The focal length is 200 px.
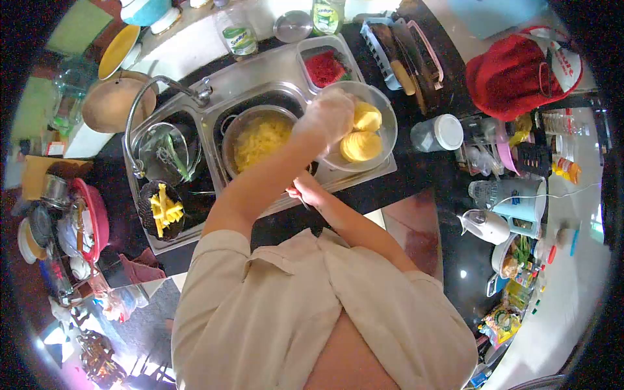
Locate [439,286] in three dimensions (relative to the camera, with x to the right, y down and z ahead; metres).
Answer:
(0.219, 0.149, 0.267)

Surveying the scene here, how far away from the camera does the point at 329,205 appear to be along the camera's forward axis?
47.6 cm

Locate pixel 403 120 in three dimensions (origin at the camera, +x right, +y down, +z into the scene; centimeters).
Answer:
(27.9, -24.0, 52.8)

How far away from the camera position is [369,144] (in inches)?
15.67

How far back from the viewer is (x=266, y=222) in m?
0.512

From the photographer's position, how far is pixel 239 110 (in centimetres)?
53.5

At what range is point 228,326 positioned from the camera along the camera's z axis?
0.154 metres

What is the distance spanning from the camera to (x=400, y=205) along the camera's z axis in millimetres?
1156

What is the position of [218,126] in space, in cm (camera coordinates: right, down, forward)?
(-28.8, -22.7, 54.6)

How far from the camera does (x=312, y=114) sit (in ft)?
1.125

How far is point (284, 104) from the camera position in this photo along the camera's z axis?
0.541 meters

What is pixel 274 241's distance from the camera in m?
0.516
